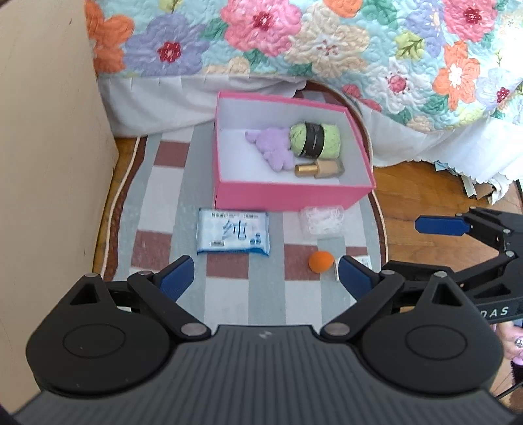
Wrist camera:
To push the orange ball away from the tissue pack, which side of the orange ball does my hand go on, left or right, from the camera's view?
left
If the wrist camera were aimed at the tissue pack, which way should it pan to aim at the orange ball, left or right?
right
